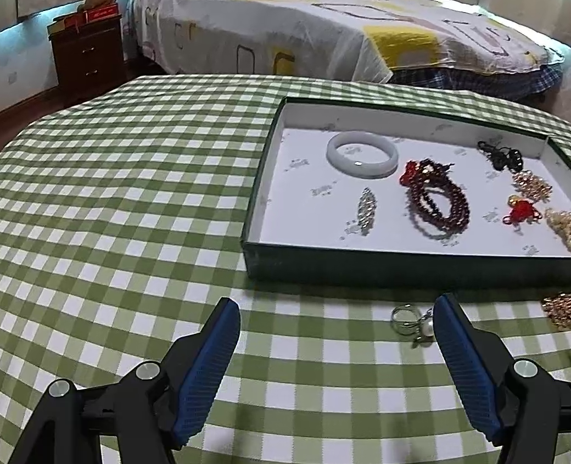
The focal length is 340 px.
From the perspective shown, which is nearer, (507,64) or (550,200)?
(550,200)

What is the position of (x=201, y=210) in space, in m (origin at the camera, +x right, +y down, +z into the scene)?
(-0.067, -0.017, 0.260)

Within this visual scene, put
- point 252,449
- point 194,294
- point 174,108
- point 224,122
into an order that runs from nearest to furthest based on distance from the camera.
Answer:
point 252,449
point 194,294
point 224,122
point 174,108

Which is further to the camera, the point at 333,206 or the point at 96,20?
the point at 96,20

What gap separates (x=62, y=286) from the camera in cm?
20.2

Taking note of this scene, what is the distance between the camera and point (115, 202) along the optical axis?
10.45 inches

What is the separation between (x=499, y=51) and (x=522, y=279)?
3.487 feet

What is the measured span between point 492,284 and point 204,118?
0.341 meters

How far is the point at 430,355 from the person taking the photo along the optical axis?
0.562ft

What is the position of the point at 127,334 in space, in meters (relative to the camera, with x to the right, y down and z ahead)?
(-0.097, 0.062, 0.182)

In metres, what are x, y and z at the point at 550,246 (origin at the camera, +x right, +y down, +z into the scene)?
(0.228, 0.015, 0.227)

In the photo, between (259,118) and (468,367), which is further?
(259,118)

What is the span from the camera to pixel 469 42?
2.431ft

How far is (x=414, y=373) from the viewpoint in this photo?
6.49 inches

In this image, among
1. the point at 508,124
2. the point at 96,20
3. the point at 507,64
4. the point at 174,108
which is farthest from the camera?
the point at 96,20

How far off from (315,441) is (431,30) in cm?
77.4

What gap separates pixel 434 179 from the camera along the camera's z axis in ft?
0.909

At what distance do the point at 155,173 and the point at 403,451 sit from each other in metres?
0.288

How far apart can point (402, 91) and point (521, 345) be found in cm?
44.4

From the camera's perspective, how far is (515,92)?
0.987m

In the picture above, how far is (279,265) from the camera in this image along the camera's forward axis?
19.6 centimetres

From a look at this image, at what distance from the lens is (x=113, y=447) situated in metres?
0.132

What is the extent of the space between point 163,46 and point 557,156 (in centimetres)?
159.2
